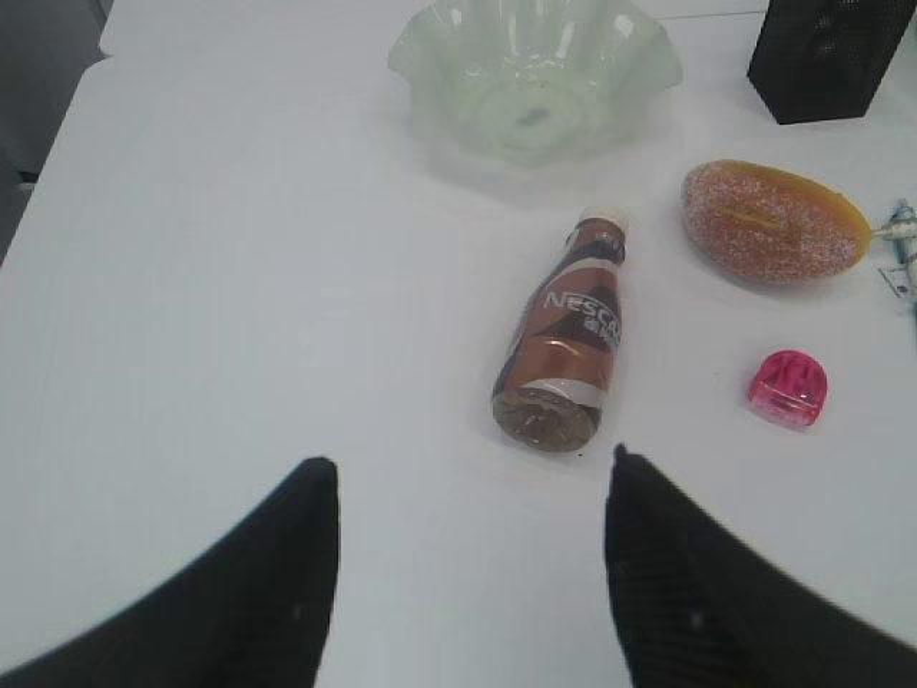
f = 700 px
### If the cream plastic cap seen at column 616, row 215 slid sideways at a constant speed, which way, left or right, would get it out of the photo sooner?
right

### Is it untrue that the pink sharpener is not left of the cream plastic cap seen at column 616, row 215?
no

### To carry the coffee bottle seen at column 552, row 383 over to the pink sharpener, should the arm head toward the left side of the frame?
no

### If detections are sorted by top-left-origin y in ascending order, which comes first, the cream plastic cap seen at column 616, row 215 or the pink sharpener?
the cream plastic cap

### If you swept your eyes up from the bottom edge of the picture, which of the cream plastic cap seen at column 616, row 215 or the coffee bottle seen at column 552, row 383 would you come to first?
the coffee bottle

